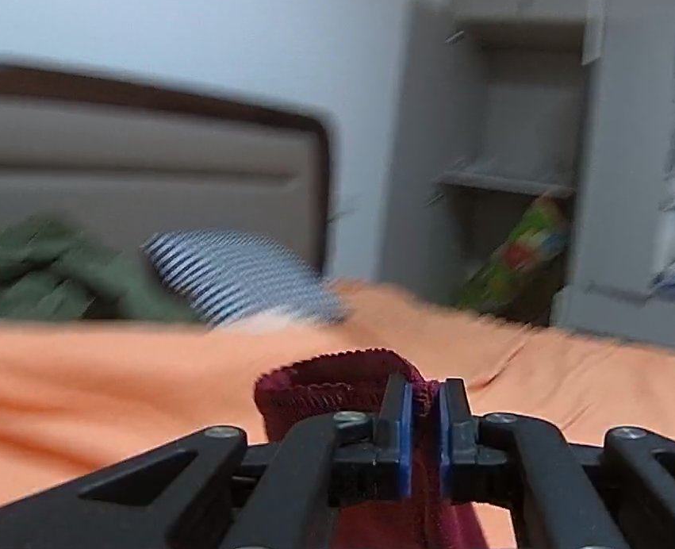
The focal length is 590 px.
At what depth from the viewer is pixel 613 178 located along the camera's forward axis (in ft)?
8.475

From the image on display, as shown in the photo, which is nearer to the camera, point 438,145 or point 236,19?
point 236,19

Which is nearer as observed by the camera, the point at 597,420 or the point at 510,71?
the point at 597,420

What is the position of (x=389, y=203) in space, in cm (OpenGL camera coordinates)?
(24.5, 34.0, -284.7)

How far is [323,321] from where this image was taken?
1.534 metres

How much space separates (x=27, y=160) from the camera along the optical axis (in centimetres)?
122.0

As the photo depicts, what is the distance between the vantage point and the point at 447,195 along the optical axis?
3.304m

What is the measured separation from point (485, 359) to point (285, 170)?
3.107 feet

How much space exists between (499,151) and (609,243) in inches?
41.35

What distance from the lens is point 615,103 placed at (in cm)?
253.7

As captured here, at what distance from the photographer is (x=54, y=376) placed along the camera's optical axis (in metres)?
0.429

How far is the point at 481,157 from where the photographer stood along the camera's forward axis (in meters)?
3.485

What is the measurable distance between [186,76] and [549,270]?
204.3 cm

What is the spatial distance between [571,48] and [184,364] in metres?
3.153

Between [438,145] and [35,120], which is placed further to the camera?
[438,145]

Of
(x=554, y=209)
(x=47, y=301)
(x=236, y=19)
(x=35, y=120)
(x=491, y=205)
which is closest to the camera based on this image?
(x=47, y=301)

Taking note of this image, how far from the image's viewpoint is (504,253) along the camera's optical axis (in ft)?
10.148

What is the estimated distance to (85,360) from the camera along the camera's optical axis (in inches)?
18.19

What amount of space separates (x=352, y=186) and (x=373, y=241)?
339 millimetres

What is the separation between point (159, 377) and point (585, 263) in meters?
2.558

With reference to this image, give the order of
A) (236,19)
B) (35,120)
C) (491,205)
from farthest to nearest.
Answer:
(491,205) > (236,19) > (35,120)

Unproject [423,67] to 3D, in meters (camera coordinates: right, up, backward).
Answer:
(0.414, 1.031, -2.835)

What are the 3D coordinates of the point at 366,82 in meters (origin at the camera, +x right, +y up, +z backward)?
(0.111, 0.829, -2.502)
